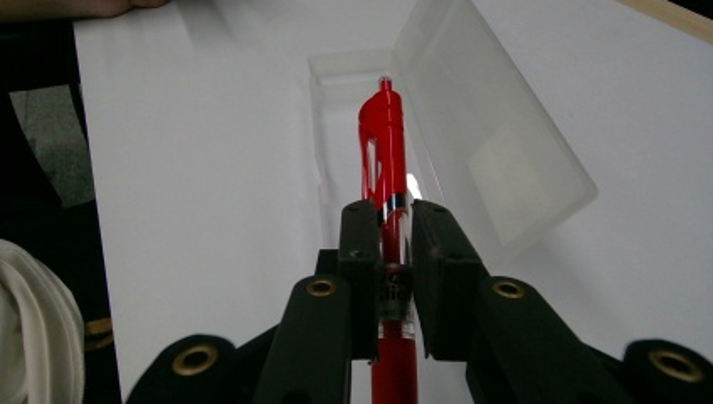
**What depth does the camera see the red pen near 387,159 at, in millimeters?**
Somewhere near 98 millimeters.

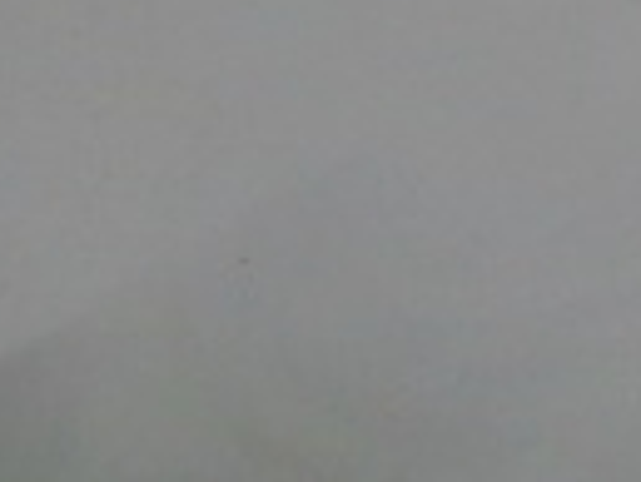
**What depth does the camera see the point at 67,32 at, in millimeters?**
Somewhere near 205 millimeters.

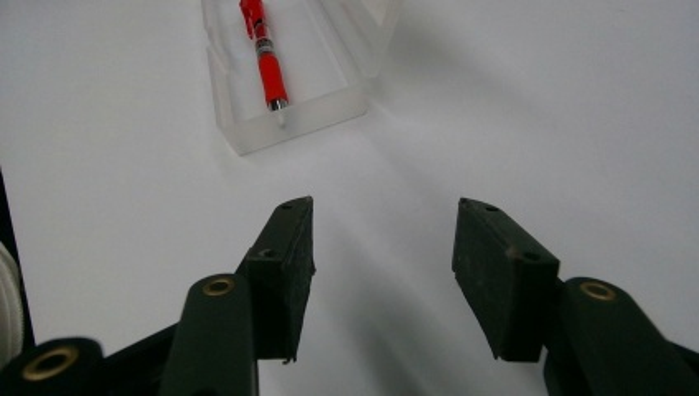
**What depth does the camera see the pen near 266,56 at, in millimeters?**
Somewhere near 200 millimeters.

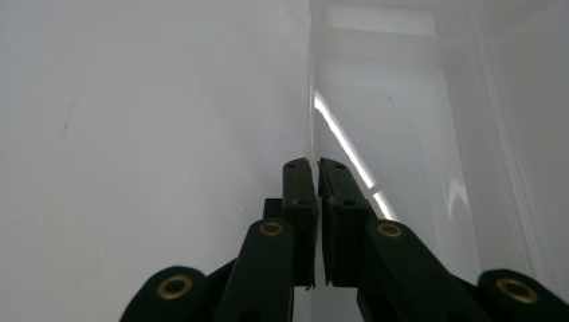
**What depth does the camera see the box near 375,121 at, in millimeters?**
Somewhere near 134 millimeters.

